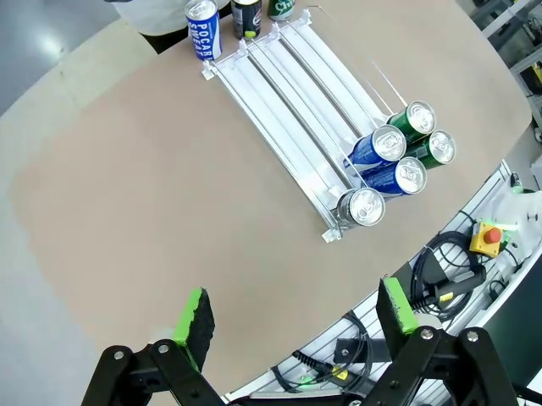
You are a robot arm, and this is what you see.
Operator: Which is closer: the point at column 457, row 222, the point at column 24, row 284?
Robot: the point at column 24, row 284
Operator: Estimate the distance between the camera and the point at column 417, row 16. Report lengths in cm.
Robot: 57.1cm
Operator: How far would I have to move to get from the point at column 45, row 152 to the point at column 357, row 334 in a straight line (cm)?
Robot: 79.2cm
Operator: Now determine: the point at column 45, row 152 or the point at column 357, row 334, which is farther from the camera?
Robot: the point at column 357, row 334
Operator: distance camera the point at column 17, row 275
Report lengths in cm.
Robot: 45.3cm
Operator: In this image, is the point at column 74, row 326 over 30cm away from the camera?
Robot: yes
